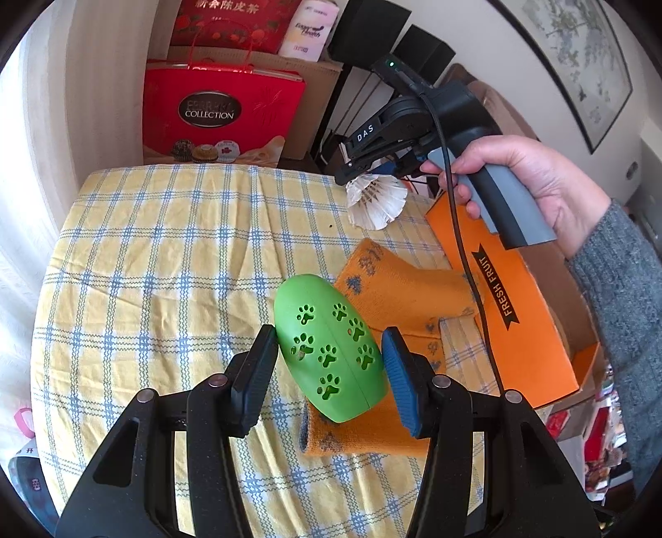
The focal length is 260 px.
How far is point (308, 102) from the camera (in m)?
0.485
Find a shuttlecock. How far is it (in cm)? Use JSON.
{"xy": [375, 198], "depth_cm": 27.8}
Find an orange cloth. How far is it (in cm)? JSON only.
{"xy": [389, 292], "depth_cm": 17.6}
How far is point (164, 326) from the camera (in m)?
0.141
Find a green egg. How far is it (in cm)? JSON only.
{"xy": [329, 350], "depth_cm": 10.4}
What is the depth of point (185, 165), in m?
0.226
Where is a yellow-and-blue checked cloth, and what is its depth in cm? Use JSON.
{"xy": [169, 266], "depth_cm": 16.5}
